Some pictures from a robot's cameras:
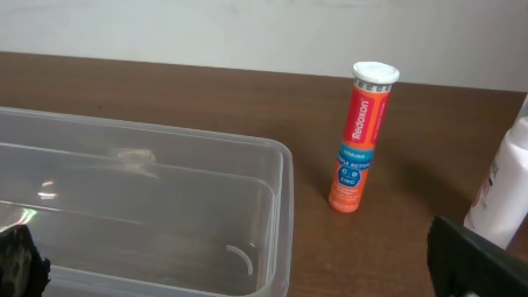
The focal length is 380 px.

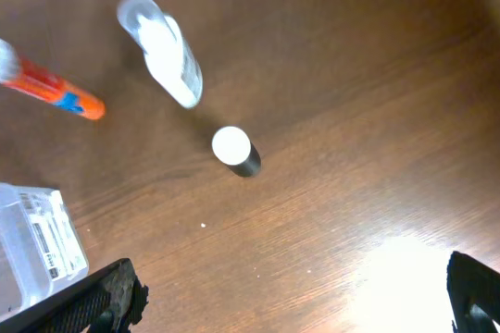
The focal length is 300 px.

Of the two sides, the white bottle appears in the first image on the right.
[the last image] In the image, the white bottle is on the left.
